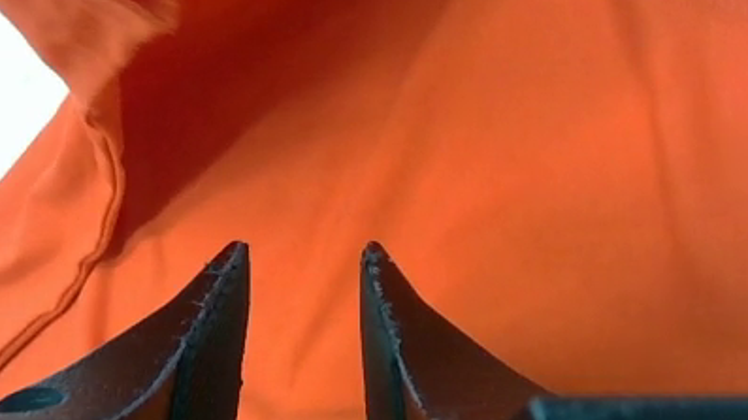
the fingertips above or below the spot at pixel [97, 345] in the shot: Above.
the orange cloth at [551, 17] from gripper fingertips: 0.128 m.
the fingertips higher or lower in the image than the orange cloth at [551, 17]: Lower.
